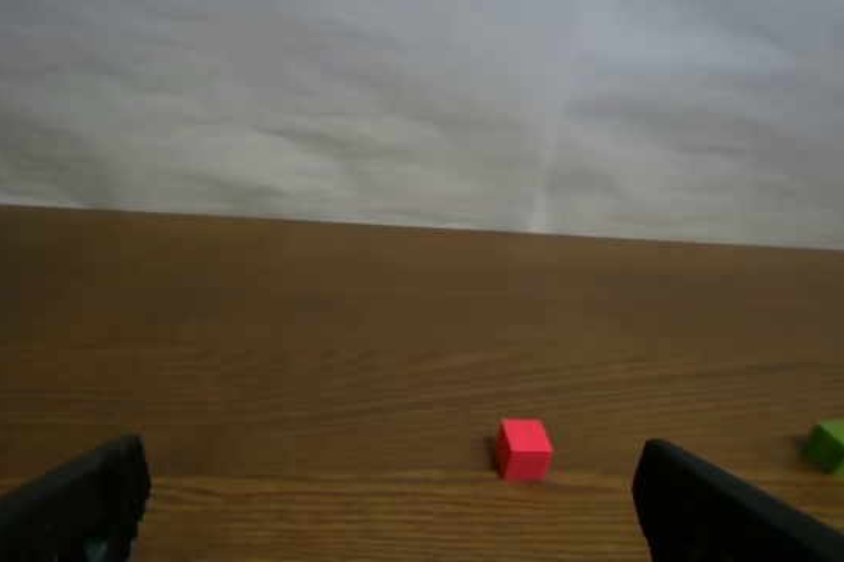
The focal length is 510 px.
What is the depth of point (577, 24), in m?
0.557
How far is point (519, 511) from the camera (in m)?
0.295
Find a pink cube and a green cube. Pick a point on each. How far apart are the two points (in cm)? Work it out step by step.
Pink cube: pixel (524, 447), depth: about 30.4 cm
Green cube: pixel (841, 447), depth: about 33.8 cm
Offset in the image plane: about 22.3 cm
Depth offset = 33.8 - 30.4 = 3.4 cm
Distance = sqrt(offset in the image plane^2 + depth offset^2) = sqrt(22.3^2 + 3.4^2) = 22.6 cm
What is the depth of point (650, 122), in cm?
61.7
